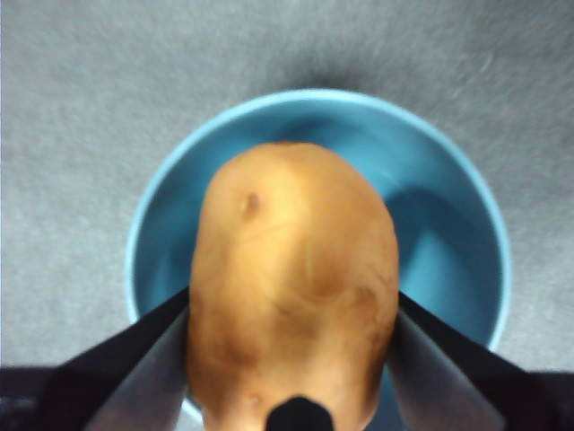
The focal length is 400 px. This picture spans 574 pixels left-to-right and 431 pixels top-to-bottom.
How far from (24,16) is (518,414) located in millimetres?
220

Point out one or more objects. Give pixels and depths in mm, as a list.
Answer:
- blue bowl (448, 242): 148 mm

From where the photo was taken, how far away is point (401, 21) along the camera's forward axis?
171mm

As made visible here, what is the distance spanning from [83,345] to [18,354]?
33mm

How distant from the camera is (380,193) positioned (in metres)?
0.171

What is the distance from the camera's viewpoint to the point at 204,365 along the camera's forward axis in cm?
9.0

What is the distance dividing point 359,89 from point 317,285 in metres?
0.118

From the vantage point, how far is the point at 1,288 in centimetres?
19.2

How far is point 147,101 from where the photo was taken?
17.7 cm

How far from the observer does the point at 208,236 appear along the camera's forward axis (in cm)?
9.5

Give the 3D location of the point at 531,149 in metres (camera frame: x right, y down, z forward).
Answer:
(0.104, -0.028, 0.178)

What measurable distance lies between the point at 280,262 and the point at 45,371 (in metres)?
0.043

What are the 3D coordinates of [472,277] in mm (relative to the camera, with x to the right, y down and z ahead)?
(60, 21, 137)

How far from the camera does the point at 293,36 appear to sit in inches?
6.78

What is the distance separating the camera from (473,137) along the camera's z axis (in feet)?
0.582

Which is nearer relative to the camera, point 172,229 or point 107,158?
point 172,229

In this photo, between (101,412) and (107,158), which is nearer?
(101,412)
